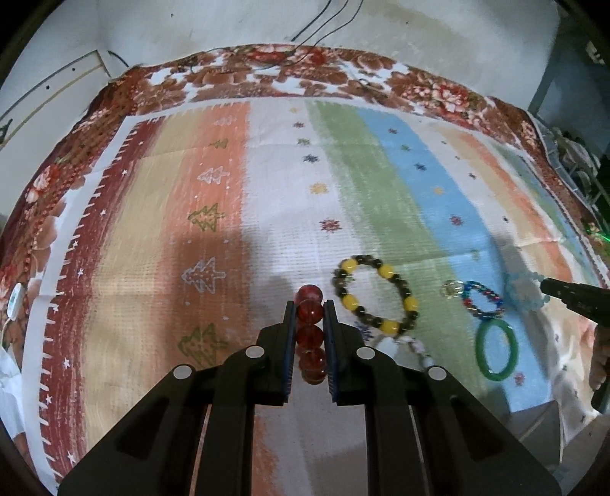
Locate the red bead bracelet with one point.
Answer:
(311, 336)

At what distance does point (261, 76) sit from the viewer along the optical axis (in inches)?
19.94

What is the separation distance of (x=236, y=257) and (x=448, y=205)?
302 mm

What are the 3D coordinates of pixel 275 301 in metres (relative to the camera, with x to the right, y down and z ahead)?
(-0.029, 0.043, 0.198)

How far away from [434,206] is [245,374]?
0.322 metres

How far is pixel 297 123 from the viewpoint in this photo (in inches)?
14.78

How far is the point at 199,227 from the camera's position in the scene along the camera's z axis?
0.230 meters

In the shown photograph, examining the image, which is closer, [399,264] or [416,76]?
[399,264]

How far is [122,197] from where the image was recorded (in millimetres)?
243

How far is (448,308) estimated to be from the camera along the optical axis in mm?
210

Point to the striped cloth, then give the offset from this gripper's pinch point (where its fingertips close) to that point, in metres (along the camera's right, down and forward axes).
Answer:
(381, 198), offset (0.093, -0.103, 0.157)

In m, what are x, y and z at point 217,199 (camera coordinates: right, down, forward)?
(-0.107, -0.061, 0.254)

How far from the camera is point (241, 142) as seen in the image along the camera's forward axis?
1.059 ft

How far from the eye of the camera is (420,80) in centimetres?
60.6

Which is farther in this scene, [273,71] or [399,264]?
[273,71]

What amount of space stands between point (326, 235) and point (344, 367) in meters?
0.183

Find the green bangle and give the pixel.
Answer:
(498,349)

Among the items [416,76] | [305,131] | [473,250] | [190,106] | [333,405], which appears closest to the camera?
[333,405]

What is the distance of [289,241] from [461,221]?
0.250 metres

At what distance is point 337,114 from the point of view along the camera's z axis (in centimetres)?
41.6

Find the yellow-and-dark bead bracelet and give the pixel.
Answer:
(376,293)
